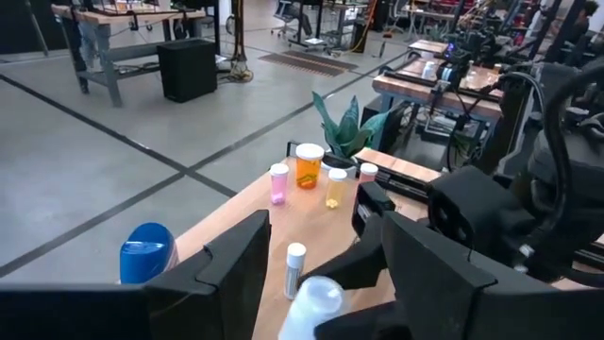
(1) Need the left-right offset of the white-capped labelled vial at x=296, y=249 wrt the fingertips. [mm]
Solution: 18 mm left
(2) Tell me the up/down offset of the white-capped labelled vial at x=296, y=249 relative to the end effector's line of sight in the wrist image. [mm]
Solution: 124 mm down
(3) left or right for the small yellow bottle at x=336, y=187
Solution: right
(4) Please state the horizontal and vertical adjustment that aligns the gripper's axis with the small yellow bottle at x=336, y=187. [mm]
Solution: 39 mm right, 128 mm down
